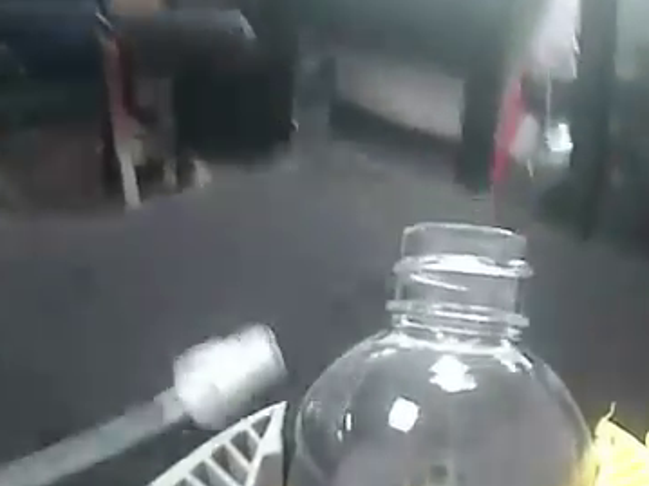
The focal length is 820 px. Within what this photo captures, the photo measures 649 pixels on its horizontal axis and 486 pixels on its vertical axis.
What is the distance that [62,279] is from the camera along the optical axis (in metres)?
0.412

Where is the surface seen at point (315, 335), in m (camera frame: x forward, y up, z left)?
(0.376, -0.042, 0.004)

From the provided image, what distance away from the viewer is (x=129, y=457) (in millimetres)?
300

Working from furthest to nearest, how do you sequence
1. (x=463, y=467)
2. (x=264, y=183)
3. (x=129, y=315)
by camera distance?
1. (x=264, y=183)
2. (x=129, y=315)
3. (x=463, y=467)

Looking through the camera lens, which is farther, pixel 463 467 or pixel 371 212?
pixel 371 212

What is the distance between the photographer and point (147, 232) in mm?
460

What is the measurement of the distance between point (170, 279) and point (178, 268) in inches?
0.44

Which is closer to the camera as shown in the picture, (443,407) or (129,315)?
(443,407)

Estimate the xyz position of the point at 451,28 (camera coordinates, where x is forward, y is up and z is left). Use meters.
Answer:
(1.805, 0.471, -0.277)

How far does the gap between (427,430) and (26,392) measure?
0.886ft

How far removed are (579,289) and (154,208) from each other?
0.244m

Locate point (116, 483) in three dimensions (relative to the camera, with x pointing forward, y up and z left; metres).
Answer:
(0.288, -0.083, 0.071)

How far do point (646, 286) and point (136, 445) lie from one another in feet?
0.913

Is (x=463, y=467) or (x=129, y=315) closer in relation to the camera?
(x=463, y=467)

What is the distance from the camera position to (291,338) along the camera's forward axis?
14.66 inches

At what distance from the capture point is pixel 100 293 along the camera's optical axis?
1.317 ft

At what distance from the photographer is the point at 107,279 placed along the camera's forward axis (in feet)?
1.358

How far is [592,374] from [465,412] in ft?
0.918

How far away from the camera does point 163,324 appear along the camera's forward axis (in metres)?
0.380

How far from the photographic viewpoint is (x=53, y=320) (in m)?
0.380

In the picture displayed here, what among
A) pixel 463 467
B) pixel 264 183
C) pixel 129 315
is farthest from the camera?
pixel 264 183

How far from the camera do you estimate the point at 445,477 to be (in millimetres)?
97

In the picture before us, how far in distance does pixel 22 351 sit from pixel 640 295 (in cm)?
30.1
